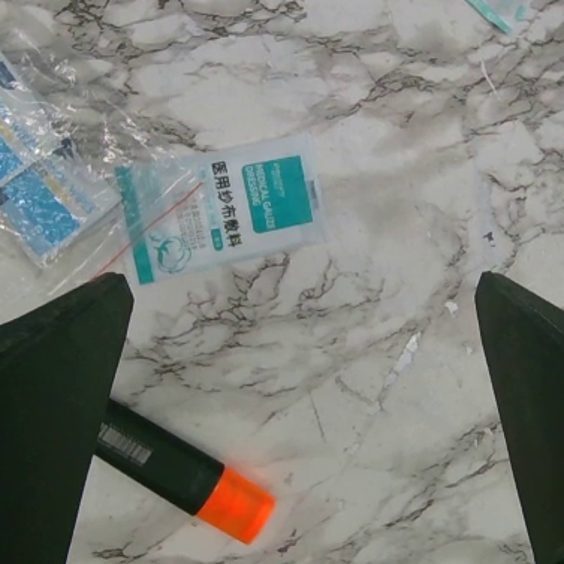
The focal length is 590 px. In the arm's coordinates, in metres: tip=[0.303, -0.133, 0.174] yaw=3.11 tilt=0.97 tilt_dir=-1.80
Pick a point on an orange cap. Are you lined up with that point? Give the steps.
Orange cap: at (240, 507)
Spot straight below the gripper: (228, 270)
Error right in the picture ≈ 0.006 m
Error up in the picture ≈ -0.116 m
Picture right, in the arm's axes = (cos(yaw), sin(yaw)) = (cos(3.11), sin(3.11)) = (-1.000, 0.032)
Picture up, in the arm's axes = (-sin(yaw), cos(yaw)) = (-0.032, -1.000)
Move = error right × picture right + error up × picture up = 0.006 × (-1.000, 0.032) + (-0.116) × (-0.032, -1.000) = (-0.002, 0.116) m
New position = tip + move = (0.303, -0.133) + (-0.002, 0.116) = (0.301, -0.017) m
Distance to move = √((-0.002)² + 0.116²) = 0.116 m
Lined up (within 0.02 m)? 0.116 ≥ 0.02, so no
